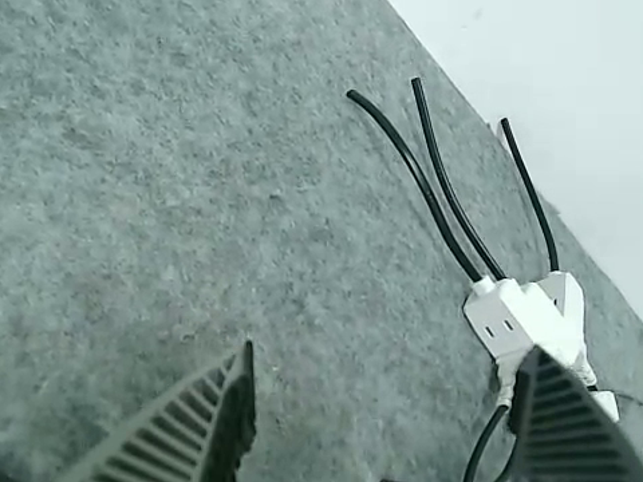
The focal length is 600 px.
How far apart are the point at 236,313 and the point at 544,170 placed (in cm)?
33.1

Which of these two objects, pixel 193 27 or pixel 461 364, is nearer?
pixel 193 27

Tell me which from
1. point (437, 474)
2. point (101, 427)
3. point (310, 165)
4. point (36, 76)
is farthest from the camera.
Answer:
point (310, 165)

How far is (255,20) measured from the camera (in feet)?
0.976

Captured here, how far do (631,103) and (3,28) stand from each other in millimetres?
389

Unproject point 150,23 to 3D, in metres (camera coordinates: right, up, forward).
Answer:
(-0.069, 0.087, 0.245)

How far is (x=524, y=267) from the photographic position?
1.328 feet

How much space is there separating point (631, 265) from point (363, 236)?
12.43 inches

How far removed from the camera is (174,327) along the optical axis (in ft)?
0.647

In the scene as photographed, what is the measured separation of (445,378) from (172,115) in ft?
0.572

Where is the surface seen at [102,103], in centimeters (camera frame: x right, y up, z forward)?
(-7.7, 4.8, 21.2)

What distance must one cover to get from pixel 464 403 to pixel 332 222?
11.0cm

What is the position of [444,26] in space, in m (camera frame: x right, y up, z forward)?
(0.084, 0.147, 0.420)

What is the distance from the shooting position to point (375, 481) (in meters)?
0.233

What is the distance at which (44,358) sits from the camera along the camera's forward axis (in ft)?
0.544

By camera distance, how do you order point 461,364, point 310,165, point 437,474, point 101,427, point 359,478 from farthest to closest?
point 461,364, point 310,165, point 437,474, point 359,478, point 101,427

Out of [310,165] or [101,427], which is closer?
[101,427]

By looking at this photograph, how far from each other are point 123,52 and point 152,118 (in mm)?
28

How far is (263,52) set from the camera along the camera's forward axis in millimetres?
292

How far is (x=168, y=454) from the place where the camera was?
8.9 cm

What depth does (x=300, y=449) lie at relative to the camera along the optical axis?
0.214m

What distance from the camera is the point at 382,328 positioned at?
273 mm

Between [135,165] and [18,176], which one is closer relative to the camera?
[18,176]
